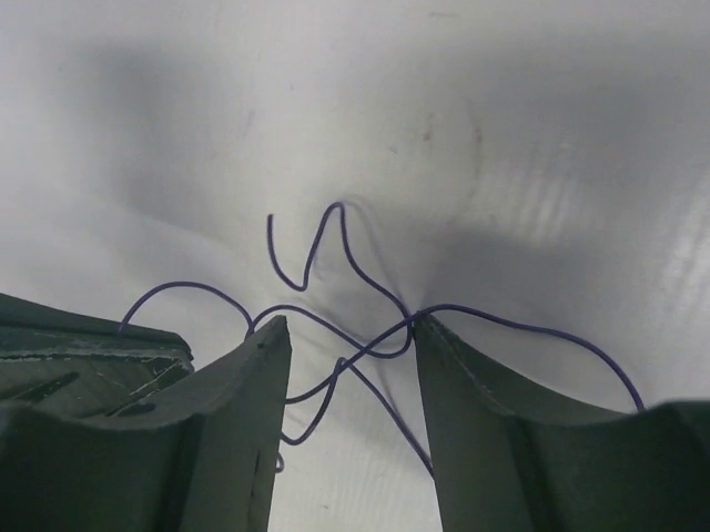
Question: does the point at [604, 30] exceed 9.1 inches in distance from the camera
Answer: no

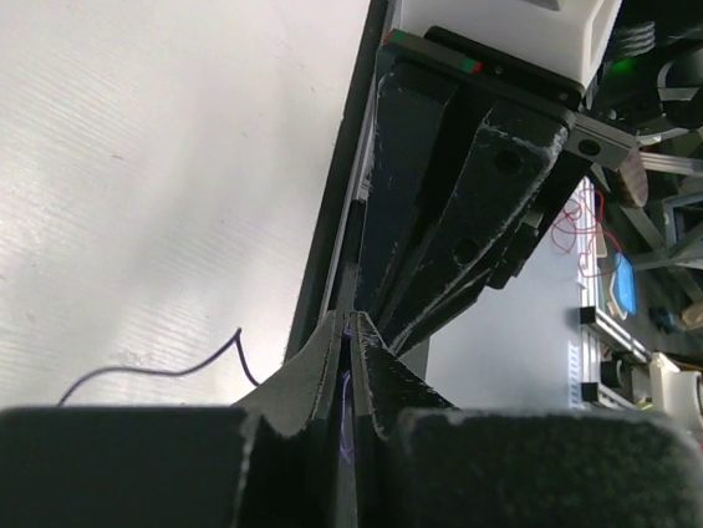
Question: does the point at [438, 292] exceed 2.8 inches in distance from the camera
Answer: yes

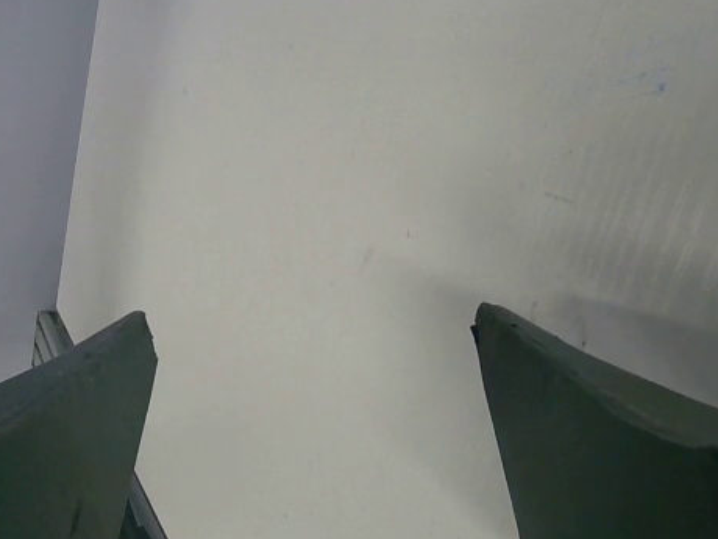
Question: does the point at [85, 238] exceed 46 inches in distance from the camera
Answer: no

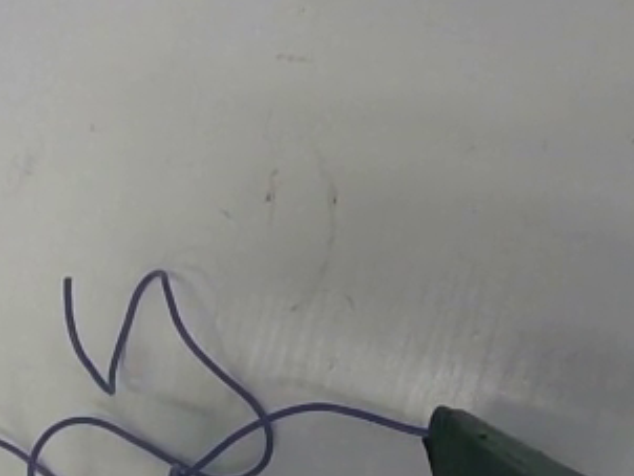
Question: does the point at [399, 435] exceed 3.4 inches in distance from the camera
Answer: yes

